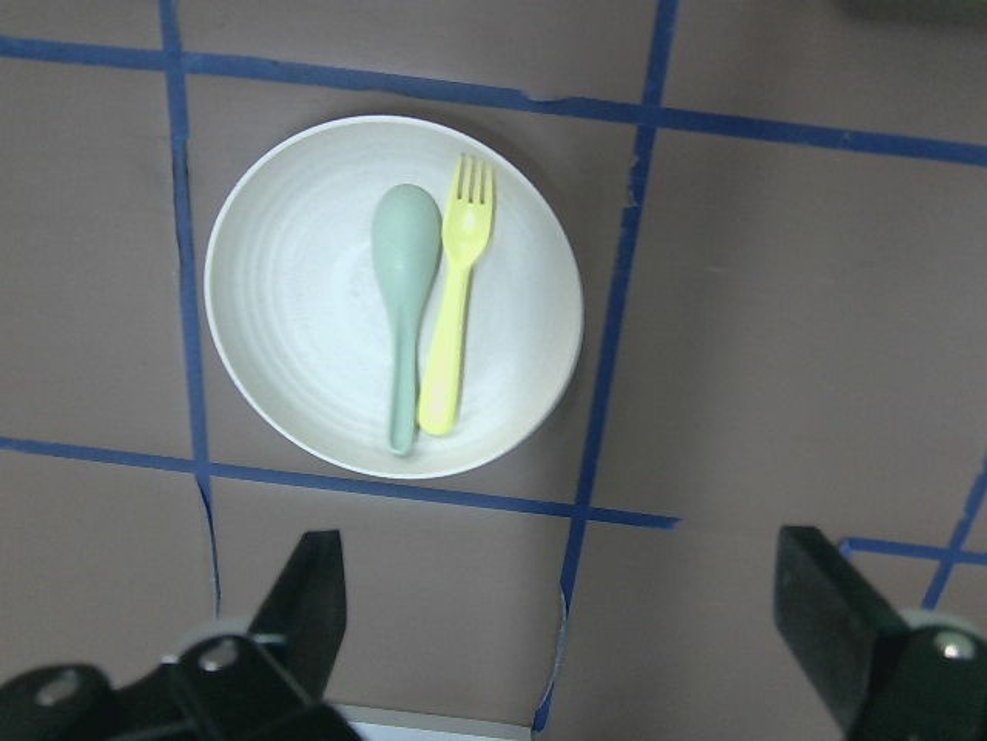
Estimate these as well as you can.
How wide is the plate, so I know how far to open the claw in inches?
7.8 inches

